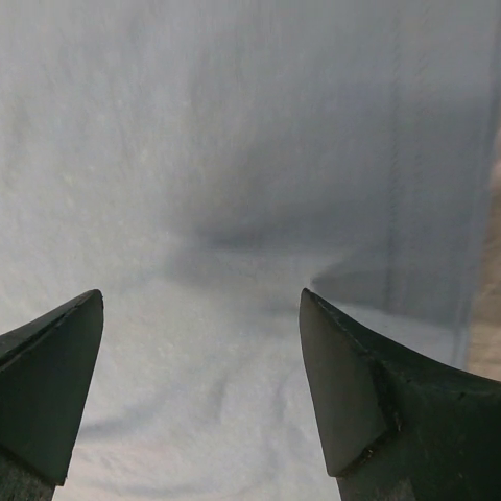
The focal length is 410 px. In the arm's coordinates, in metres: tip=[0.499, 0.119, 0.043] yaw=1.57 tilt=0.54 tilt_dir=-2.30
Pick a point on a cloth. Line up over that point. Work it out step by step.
Cloth: at (197, 161)
Spot straight below the gripper: (225, 267)
Error right in the image ≈ -0.010 m
Error up in the image ≈ 0.043 m
Image right, in the arm's axes = (cos(yaw), sin(yaw)) = (cos(1.57), sin(1.57)) = (0.001, 1.000)
Image up, in the arm's axes = (-sin(yaw), cos(yaw)) = (-1.000, 0.001)
Move = error right × image right + error up × image up = -0.010 × (0.001, 1.000) + 0.043 × (-1.000, 0.001) = (-0.043, -0.010) m
Target = tip + move = (0.499, 0.119) + (-0.043, -0.010) = (0.456, 0.109) m
Distance to move = √((-0.043)² + (-0.010)²) = 0.044 m
Already lined up (within 0.02 m)? 0.044 ≥ 0.02, so no
